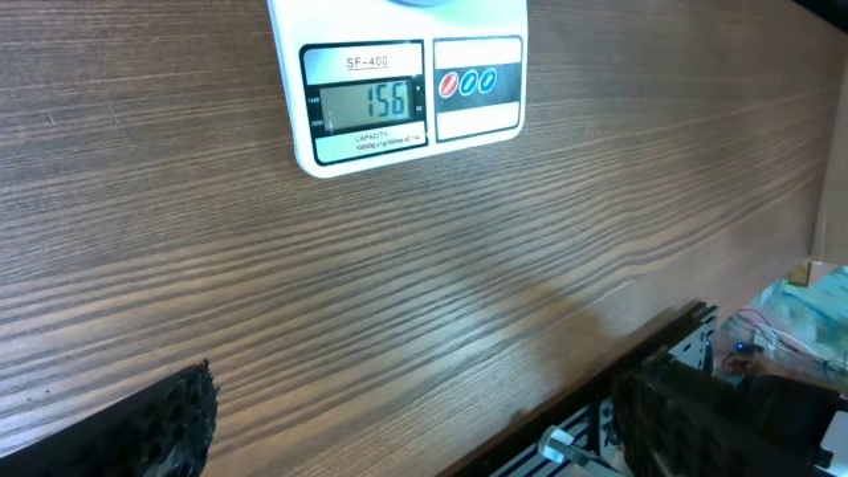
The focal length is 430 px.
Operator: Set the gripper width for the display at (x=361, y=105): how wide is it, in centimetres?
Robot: Just about 2 cm.
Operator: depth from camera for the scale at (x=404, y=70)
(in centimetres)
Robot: Looks like 22 cm.
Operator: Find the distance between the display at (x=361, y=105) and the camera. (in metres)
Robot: I'd estimate 0.21 m.
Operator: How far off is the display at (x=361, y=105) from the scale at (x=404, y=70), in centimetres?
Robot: My estimate is 3 cm.
